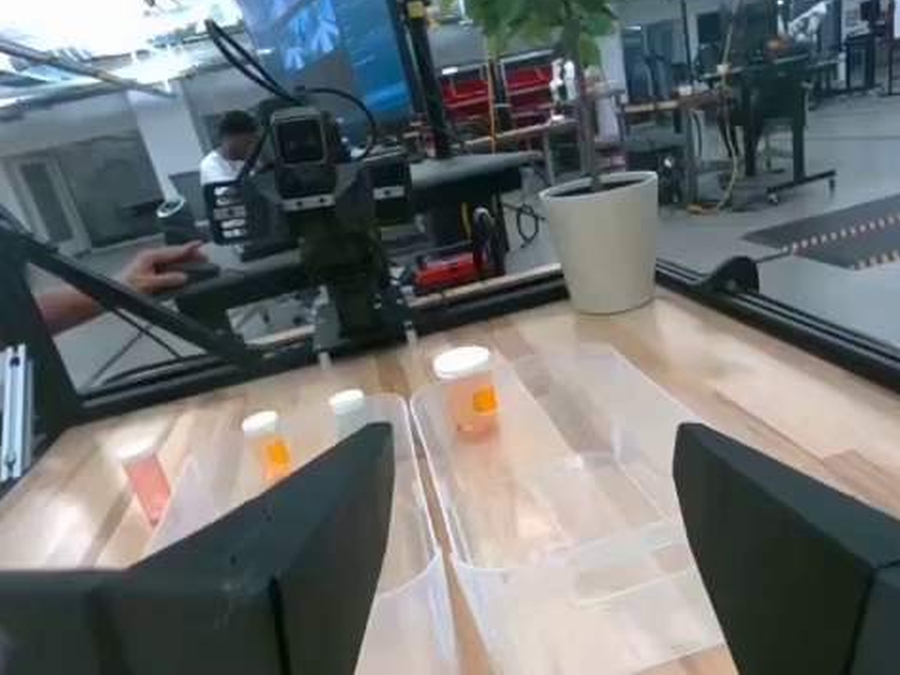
* **the small bottle located at (260, 426) fingertip range:** 0.403 m
